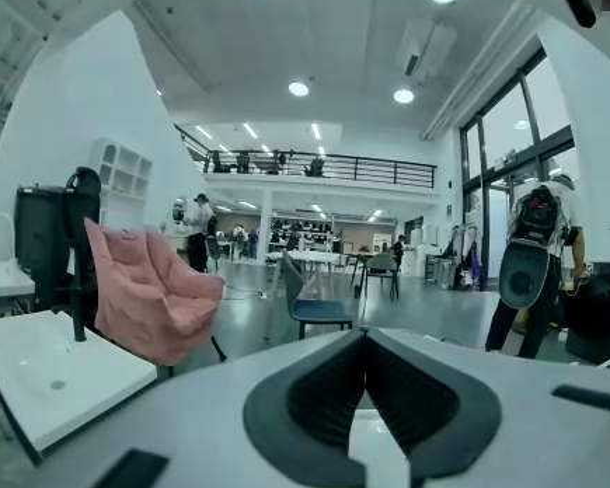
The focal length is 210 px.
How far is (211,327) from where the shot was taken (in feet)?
4.33

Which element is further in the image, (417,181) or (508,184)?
(417,181)

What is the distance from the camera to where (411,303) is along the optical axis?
2955 mm

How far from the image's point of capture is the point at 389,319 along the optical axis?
2.33 metres

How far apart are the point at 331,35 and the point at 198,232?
5209mm

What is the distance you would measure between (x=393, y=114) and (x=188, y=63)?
640.4 cm

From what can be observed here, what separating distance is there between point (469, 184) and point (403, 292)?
128.16 inches

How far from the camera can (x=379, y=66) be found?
13.585 feet

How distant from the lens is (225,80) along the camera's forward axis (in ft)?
18.30

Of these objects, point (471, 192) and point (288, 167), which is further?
point (288, 167)

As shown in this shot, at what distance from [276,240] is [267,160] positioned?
8.632 ft

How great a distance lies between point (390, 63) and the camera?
3937mm

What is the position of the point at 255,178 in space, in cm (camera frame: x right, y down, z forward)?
(-152.2, -193.2, 630.6)

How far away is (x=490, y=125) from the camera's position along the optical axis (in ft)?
10.16

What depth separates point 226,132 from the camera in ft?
24.52

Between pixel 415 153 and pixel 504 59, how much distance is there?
149.18 inches

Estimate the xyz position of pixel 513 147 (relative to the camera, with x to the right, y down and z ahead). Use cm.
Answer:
(378.4, -178.8, 244.6)

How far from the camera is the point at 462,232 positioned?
392.6 cm

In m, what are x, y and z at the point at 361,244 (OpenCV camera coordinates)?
(1.835, 0.037, 6.804)

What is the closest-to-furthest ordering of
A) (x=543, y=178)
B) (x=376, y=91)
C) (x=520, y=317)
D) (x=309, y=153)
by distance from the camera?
(x=520, y=317) → (x=543, y=178) → (x=376, y=91) → (x=309, y=153)

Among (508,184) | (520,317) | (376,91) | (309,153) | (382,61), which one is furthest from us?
(309,153)

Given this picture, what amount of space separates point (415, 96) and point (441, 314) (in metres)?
5.67

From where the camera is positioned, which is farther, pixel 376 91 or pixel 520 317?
pixel 376 91
